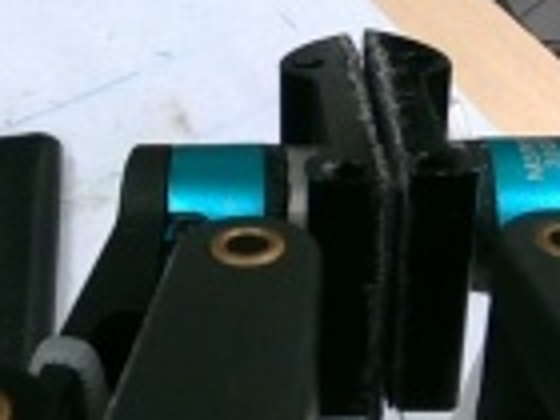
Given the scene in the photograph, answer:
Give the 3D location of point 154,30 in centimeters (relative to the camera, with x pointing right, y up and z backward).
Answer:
(-6.7, 9.6, -45.8)

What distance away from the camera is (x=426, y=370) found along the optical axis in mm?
99

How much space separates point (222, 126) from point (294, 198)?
0.330 meters

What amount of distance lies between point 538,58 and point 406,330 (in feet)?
1.339

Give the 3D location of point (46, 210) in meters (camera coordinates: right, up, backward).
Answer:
(-0.099, 0.000, -0.369)

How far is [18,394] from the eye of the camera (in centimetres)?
5.9

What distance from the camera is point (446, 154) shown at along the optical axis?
0.092m

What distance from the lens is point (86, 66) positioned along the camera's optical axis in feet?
1.448

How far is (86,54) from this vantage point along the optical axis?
0.447 meters

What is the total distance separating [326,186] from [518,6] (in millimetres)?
1534

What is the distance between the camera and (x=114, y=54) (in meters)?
0.447

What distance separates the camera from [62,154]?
407 mm

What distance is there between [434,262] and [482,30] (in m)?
0.415

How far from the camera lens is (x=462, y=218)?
0.090 m

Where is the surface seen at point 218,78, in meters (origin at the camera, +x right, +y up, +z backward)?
(-0.031, 0.067, -0.438)

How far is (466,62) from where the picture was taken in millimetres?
461
